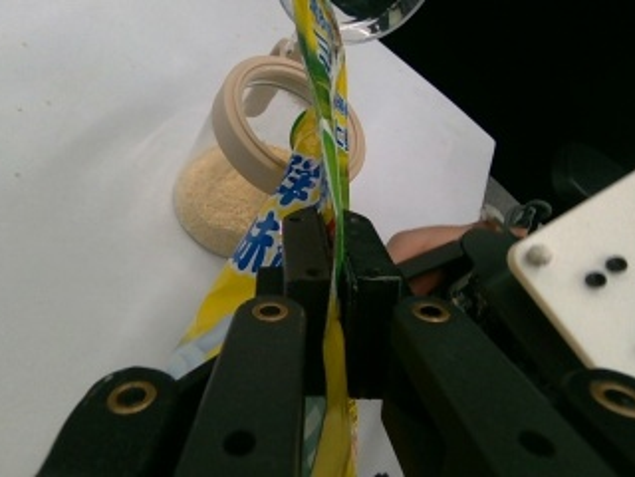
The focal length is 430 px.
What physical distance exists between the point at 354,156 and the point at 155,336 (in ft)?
0.46

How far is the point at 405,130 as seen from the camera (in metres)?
0.42

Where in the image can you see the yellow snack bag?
[326, 150]

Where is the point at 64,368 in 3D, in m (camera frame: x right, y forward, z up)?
(-0.119, 0.192, -0.061)

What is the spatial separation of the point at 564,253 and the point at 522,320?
0.04 metres

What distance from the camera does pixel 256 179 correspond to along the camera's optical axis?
0.20 metres

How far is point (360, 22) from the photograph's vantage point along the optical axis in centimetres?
22.7

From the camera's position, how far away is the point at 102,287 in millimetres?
216

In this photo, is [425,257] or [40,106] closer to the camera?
[425,257]

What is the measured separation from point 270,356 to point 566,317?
8.5 cm

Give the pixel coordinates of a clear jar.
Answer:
[231, 187]

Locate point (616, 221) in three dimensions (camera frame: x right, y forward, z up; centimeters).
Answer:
(7.6, 11.7, 0.4)

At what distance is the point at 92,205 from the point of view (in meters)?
0.23

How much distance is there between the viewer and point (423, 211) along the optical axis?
1.257 feet

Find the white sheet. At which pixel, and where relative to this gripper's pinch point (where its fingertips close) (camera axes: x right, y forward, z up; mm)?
(8,199), offset (-160, 97, 22)

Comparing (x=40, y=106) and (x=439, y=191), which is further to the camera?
(x=439, y=191)

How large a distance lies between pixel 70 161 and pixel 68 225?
1.60 inches

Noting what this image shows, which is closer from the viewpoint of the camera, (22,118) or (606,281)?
(606,281)

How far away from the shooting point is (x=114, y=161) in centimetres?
24.9

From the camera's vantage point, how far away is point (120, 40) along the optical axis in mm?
289
